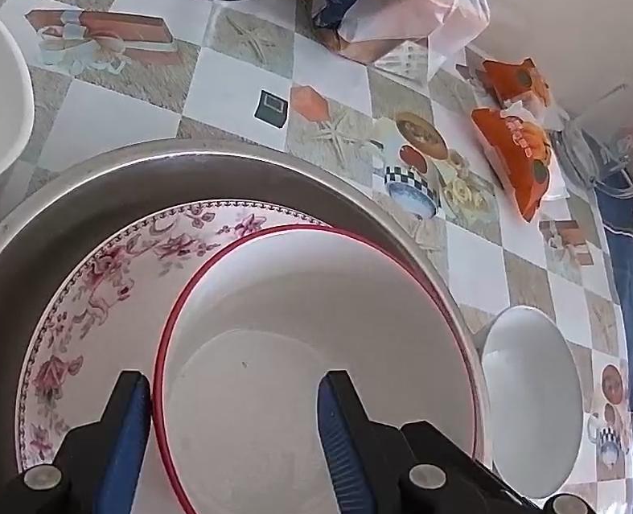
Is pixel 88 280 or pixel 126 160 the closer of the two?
pixel 88 280

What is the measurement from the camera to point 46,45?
23.4cm

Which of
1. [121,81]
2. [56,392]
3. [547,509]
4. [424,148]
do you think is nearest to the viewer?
[547,509]

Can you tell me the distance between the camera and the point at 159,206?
0.587 ft

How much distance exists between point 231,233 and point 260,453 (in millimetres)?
88

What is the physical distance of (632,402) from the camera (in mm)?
429

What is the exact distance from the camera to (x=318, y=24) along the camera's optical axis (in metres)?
0.35

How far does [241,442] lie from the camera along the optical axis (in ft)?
0.56

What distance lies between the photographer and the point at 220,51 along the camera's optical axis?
30.0cm

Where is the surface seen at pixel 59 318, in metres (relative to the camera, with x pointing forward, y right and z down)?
(0.143, -0.082, 0.020)

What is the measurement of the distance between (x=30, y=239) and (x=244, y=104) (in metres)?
0.18

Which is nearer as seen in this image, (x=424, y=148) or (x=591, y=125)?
(x=424, y=148)

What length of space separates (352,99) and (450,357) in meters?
0.24

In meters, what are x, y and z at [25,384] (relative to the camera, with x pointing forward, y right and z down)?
(0.125, -0.085, 0.039)

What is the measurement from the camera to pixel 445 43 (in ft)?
1.14

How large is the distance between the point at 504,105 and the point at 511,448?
33.3 centimetres

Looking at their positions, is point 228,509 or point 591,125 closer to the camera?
point 228,509

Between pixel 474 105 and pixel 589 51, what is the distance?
224 millimetres

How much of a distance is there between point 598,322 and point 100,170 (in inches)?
17.89

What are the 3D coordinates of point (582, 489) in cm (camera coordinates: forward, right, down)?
(33.8, 23.1, 18.9)

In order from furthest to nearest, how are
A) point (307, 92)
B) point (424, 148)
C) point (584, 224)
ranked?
point (584, 224)
point (424, 148)
point (307, 92)

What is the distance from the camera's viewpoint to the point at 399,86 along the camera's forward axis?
0.39 meters

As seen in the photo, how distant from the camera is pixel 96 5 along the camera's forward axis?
0.26 meters
